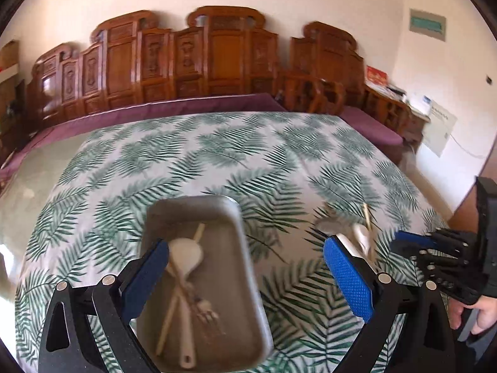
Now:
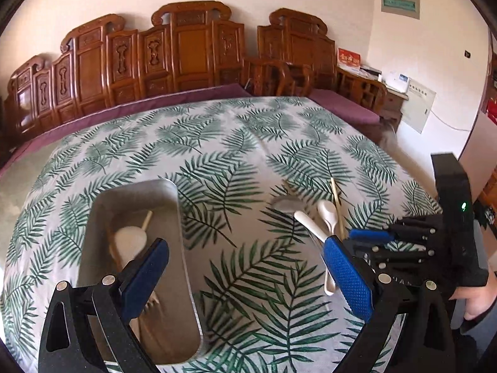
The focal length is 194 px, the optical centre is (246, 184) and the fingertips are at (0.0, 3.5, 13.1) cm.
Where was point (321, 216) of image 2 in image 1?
[357, 239]
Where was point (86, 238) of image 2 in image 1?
[138, 248]
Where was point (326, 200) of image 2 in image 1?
[360, 224]
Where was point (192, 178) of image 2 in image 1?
[240, 193]
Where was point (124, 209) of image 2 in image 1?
[176, 219]
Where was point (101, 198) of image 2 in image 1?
[154, 208]
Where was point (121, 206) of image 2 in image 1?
[173, 217]
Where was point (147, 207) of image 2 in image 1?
[199, 219]
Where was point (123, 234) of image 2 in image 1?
[177, 246]
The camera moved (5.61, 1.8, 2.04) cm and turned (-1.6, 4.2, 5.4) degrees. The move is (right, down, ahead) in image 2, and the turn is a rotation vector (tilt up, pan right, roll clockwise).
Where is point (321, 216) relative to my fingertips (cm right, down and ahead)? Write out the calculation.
In image 1: (357, 239)
Lens distortion: too large to triangulate
Depth by eye ≈ 25.3 cm
Right of the camera ≈ 10.4 cm
Down from the camera ≈ 4.4 cm
Offset = (right, down, depth) − fingertips = (10.4, 4.4, 25.3) − (0.0, 3.5, 13.1) = (10.4, 0.9, 12.2) cm
Would the fingertips close on that exact spot? no
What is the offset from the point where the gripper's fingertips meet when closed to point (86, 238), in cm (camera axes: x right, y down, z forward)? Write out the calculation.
In image 1: (138, 248)
Lens distortion: too large to triangulate
Depth by eye ≈ 15.1 cm
Right of the camera ≈ -17.6 cm
Down from the camera ≈ 5.9 cm
Offset = (right, down, depth) − fingertips = (-17.6, 5.9, 15.1) − (0.0, 3.5, 13.1) = (-17.6, 2.4, 2.0) cm
Would the fingertips close on that exact spot? no
